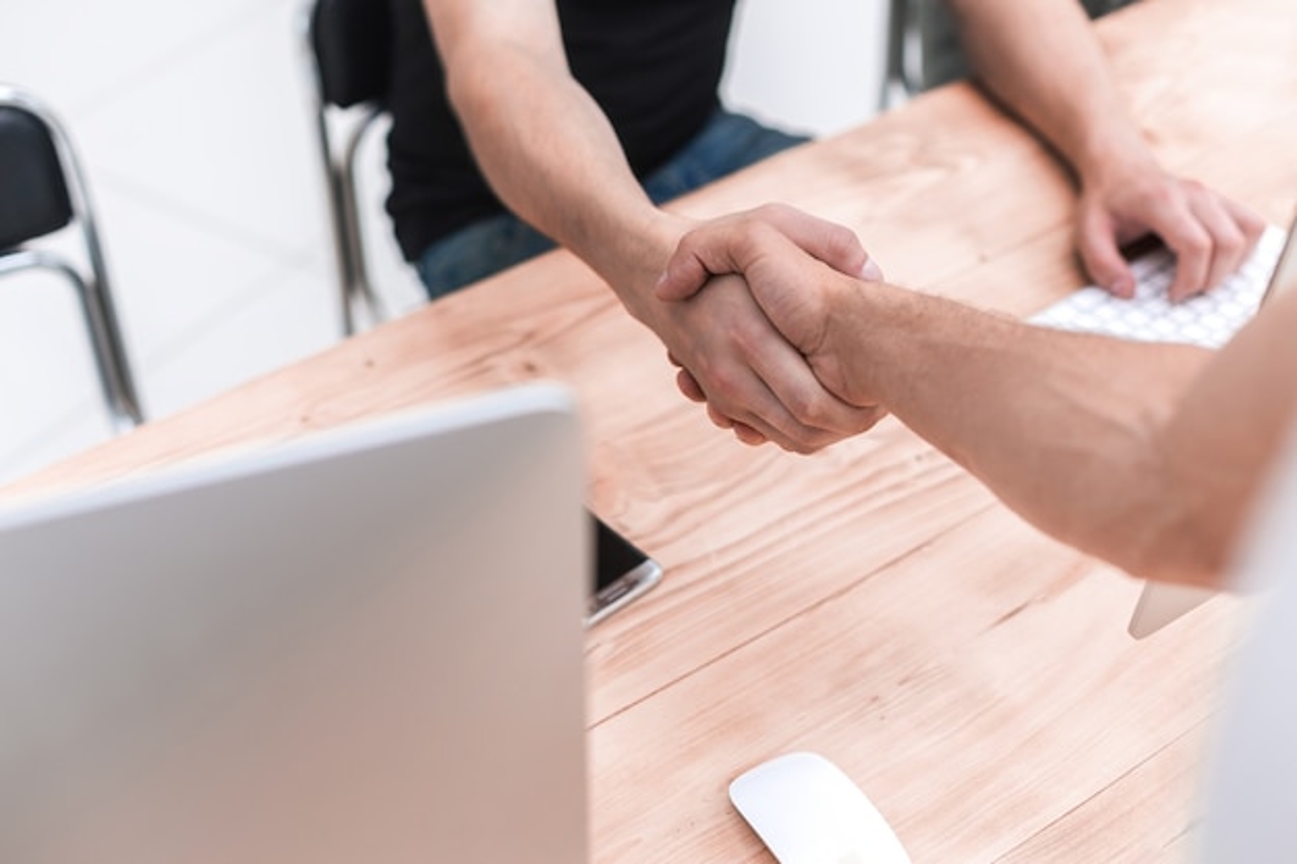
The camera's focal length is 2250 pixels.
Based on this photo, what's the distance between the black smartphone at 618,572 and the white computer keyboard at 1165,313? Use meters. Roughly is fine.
0.5 m
